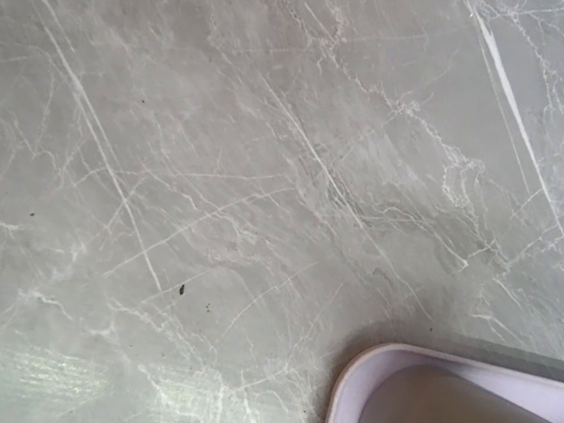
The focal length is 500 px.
> Give me the range from the camera to pixel (x=396, y=362).
261 millimeters
> In the actual world, pixel (x=507, y=43) is how far from pixel (x=230, y=37)?
157 millimeters
> Depth estimate for pixel (x=507, y=43), please.
286 millimeters
> what is distance of pixel (x=437, y=327) to the camera
273 millimeters
